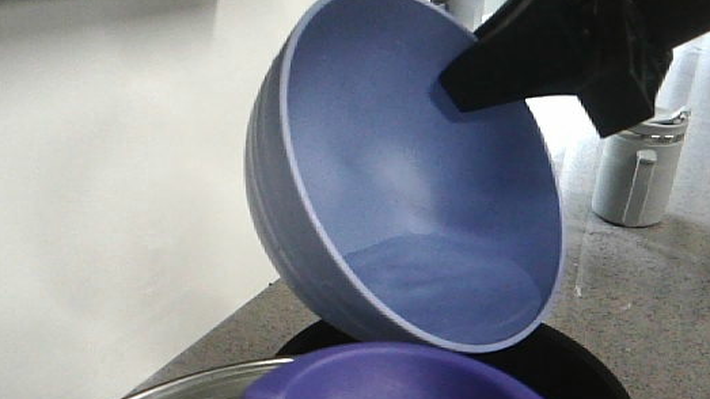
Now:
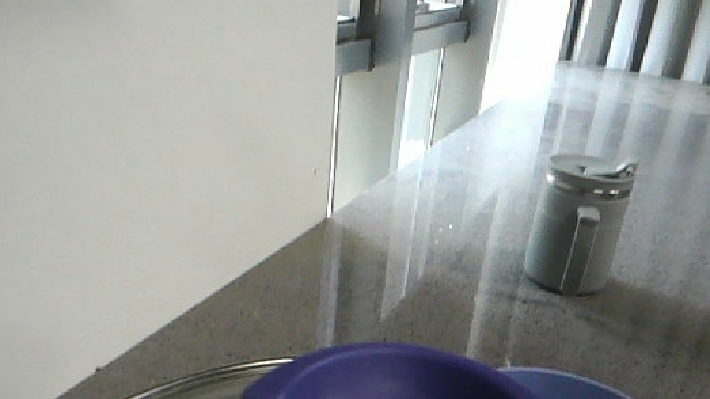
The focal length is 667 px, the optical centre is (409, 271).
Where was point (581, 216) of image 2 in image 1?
[640, 158]
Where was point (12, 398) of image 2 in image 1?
[226, 298]
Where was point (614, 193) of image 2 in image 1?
[669, 137]
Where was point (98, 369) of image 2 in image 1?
[272, 283]
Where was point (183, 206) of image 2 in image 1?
hidden
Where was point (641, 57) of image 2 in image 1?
out of view
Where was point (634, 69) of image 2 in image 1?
hidden
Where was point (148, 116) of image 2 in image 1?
hidden
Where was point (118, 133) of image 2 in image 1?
hidden
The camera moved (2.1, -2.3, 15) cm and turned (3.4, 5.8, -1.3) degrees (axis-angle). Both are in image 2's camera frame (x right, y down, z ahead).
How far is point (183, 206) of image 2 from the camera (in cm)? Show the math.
In image 1: hidden, so can't triangulate
Depth ≈ 50.4 cm
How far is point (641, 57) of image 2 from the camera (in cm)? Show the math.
In image 1: out of view, so can't triangulate
Depth ≈ 223.6 cm
